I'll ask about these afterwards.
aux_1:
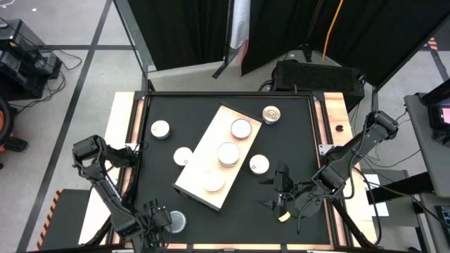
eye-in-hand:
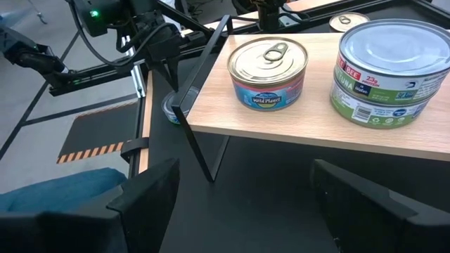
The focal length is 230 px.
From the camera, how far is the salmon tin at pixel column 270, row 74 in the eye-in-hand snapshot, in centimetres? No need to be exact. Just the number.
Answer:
23
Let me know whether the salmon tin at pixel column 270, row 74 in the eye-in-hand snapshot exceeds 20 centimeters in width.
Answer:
no
